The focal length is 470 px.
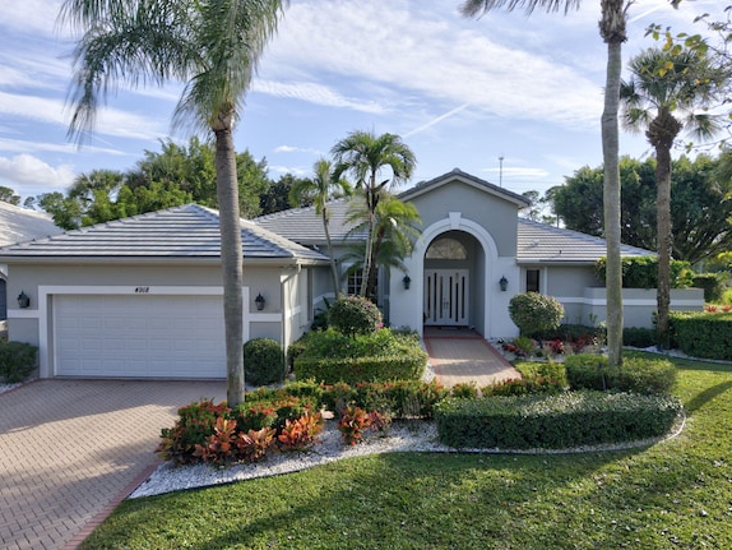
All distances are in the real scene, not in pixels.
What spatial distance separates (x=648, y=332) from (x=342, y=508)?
46.7ft

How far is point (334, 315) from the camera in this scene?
11480 mm

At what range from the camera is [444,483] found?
19.2 feet

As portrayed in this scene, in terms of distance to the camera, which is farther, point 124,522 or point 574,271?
point 574,271

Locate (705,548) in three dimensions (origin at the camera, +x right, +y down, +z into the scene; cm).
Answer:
(330, 265, 445)

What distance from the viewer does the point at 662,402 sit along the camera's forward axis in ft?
24.9

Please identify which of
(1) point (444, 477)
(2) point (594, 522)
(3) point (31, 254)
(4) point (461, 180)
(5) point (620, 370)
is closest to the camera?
(2) point (594, 522)

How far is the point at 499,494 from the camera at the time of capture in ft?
18.1

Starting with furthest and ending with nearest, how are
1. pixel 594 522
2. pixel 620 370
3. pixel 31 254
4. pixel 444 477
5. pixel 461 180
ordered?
pixel 461 180, pixel 31 254, pixel 620 370, pixel 444 477, pixel 594 522

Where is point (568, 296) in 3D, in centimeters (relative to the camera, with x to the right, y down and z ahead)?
(762, 83, 1755)

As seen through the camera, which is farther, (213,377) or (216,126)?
(213,377)

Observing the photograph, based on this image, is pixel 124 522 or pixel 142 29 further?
pixel 142 29

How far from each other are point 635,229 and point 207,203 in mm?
28859

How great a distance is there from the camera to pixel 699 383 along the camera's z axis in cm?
1072

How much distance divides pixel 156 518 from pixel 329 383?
16.9ft

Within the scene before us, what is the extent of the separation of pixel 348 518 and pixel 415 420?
11.0ft

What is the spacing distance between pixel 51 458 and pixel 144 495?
2.53 meters

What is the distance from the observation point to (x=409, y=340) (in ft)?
43.0

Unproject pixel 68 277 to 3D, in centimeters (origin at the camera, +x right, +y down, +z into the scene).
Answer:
(-757, 7, 1195)

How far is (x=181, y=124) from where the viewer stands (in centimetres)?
669

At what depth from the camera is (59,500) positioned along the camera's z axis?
5922 millimetres

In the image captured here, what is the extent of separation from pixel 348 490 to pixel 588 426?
385 cm

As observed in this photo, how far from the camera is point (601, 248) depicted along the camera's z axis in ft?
59.5
